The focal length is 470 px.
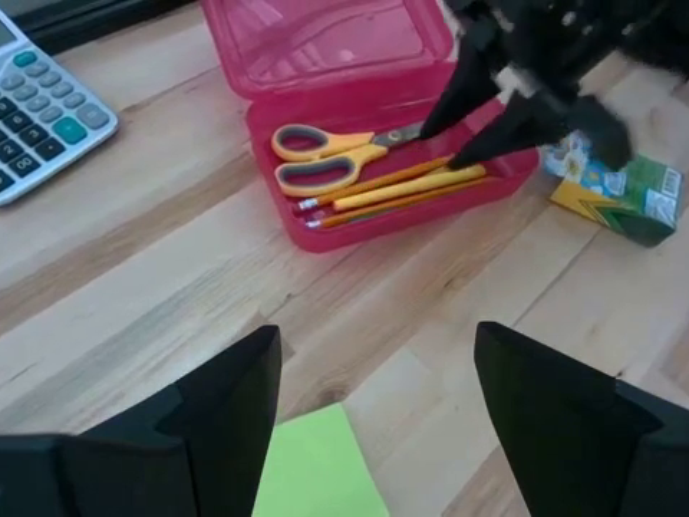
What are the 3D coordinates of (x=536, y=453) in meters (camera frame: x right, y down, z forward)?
(0.033, 0.034, 0.081)

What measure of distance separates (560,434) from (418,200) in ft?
1.065

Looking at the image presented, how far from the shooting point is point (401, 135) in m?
0.420

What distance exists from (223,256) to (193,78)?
0.198 m

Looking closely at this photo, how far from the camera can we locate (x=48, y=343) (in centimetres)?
29.6

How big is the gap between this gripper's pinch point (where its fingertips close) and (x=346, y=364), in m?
0.215

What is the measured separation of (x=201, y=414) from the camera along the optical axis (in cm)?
6.3

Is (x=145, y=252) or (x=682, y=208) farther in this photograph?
(x=682, y=208)

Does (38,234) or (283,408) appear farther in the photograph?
(38,234)

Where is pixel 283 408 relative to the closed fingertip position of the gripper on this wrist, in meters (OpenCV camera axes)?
(-0.047, 0.076, 0.188)

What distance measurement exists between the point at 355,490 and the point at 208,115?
0.329m

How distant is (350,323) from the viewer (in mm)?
333

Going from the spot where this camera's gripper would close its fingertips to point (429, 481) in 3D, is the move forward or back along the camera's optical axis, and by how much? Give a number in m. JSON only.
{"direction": "forward", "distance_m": 0.177}

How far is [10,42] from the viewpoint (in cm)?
38.7

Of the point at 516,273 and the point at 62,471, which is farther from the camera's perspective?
the point at 516,273

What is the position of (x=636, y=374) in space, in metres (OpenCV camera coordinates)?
(0.215, 0.085, 0.344)

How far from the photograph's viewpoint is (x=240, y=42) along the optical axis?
420mm

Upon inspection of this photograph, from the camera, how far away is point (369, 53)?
1.468 feet

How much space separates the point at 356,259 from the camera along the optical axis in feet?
1.184

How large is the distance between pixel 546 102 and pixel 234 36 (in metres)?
0.277

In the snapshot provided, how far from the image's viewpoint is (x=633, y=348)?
355 millimetres

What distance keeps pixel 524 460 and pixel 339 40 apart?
0.456 meters

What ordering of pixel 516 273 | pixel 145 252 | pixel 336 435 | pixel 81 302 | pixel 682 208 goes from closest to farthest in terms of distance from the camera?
1. pixel 336 435
2. pixel 81 302
3. pixel 145 252
4. pixel 516 273
5. pixel 682 208

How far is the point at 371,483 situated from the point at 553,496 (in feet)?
0.696

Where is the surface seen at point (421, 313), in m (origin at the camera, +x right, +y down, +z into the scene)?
(0.057, 0.041, 0.345)

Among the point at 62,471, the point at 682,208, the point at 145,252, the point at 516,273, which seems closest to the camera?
the point at 62,471

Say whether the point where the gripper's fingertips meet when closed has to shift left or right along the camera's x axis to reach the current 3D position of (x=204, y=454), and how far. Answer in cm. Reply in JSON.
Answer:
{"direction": "left", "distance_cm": 2.6}
